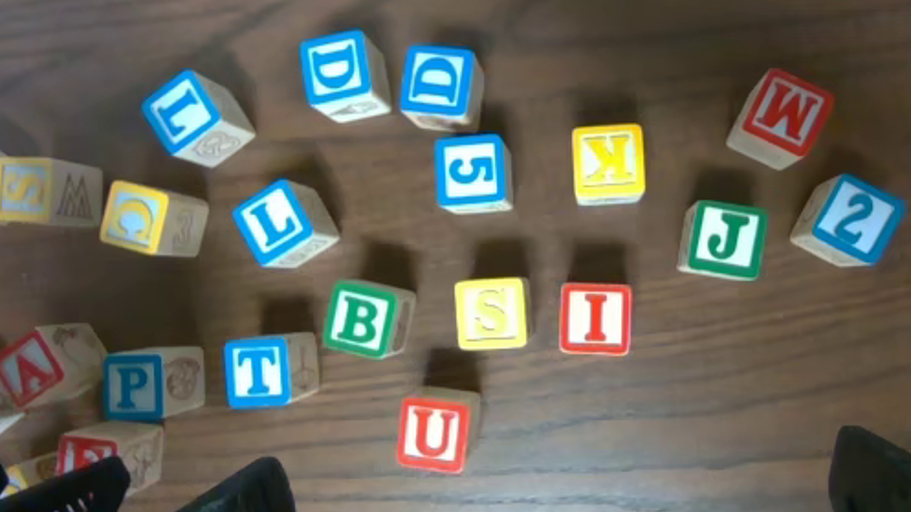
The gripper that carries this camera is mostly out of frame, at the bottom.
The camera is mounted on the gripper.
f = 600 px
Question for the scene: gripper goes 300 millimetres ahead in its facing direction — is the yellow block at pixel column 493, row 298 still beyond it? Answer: No
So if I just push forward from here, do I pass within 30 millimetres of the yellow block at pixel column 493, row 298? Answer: No
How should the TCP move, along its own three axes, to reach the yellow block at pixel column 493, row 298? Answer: Left: 22 millimetres, down: 45 millimetres, forward: 161 millimetres
